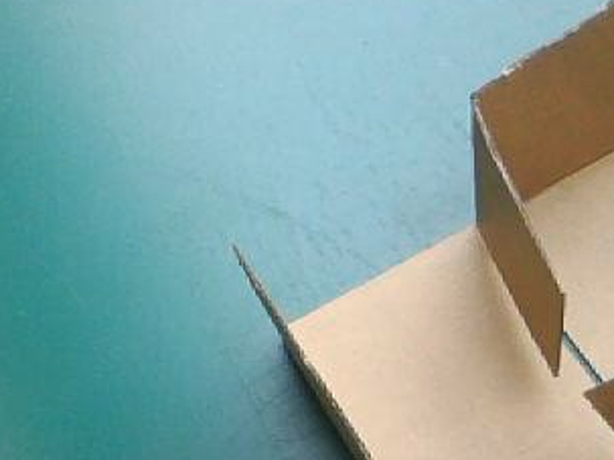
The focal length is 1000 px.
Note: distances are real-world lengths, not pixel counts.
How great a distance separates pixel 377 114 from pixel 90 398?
0.21 m

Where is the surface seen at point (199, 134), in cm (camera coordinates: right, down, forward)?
(-5.8, -5.1, 53.7)

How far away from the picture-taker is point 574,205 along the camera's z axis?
0.48 meters

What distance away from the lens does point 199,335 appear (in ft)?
1.57

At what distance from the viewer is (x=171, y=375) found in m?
0.47

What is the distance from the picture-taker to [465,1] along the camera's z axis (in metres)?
0.56

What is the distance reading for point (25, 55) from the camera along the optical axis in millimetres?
583

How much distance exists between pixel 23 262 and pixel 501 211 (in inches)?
9.68

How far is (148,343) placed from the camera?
47.9 cm

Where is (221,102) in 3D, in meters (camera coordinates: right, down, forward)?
(-0.046, -0.069, 0.545)

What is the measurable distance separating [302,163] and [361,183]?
0.03m

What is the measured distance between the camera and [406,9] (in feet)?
1.83

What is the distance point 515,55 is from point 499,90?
129 mm

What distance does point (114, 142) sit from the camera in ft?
1.78

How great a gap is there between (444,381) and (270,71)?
0.663 ft

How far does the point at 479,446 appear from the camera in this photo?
429 millimetres

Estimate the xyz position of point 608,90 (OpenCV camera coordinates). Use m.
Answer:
(0.127, -0.059, 0.449)

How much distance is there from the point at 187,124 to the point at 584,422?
25.2cm
